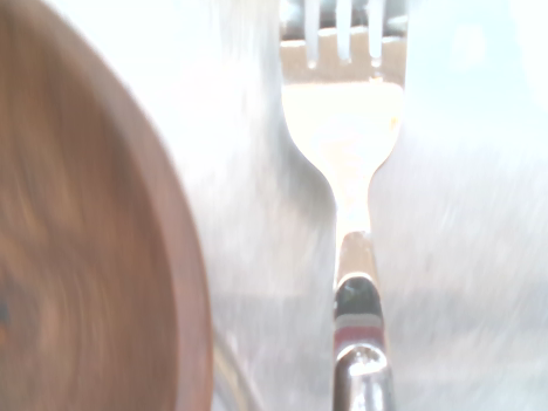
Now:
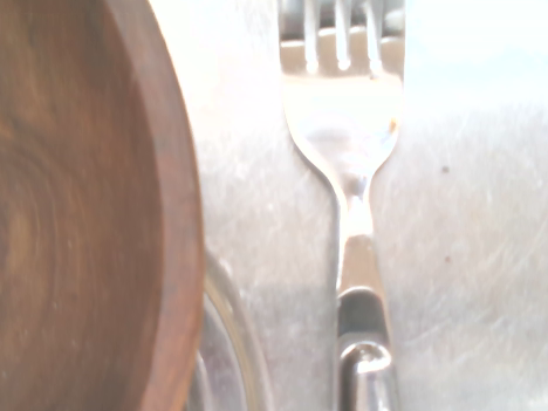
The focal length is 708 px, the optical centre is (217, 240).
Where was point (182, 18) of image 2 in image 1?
[193, 126]
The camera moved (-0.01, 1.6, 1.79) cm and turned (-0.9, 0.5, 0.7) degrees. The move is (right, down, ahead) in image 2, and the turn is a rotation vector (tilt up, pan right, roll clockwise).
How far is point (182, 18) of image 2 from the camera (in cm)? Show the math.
In image 1: (193, 126)
Lens distortion: small
Corrected for the turn = (193, 126) rotated by (0.9, -0.5, -0.7) degrees = (185, 115)
Disparity in y = 115 - 18 = 97 px
Pixels from centre = 115 - 240 = -125 px
Depth = (focal length * move down - pixels from centre * move ahead) / disparity = (708 * 1.6 - (-125) * 1.79) / 97 = (1132.8 - (-223.75)) / 97 = 1356.55 / 97 = 14.0 cm
